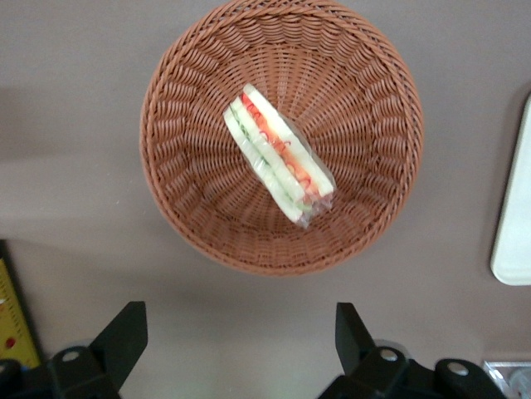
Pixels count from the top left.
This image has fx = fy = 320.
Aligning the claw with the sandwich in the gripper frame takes 0.022 m right and 0.072 m up.
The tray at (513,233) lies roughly 0.418 m from the fingertips.
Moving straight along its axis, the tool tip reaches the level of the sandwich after 0.143 m.
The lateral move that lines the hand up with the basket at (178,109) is 0.084 m left.
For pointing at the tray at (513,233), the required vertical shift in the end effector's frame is down.
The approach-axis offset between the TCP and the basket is 0.210 m.
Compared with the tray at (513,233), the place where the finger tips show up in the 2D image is lower.
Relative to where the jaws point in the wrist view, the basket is 0.122 m up.
